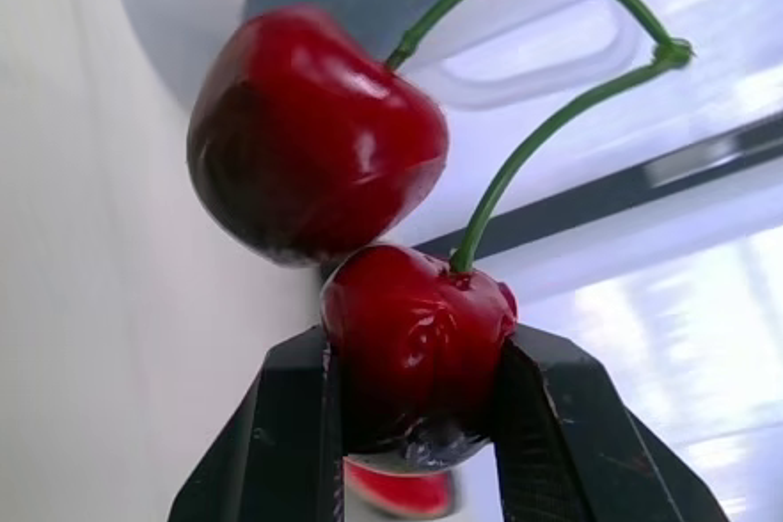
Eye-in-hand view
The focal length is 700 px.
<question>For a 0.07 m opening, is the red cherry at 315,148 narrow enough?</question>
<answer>Yes</answer>
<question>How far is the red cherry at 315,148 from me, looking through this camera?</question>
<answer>About 81 mm</answer>
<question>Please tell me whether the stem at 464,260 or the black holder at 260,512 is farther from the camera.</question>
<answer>The stem</answer>
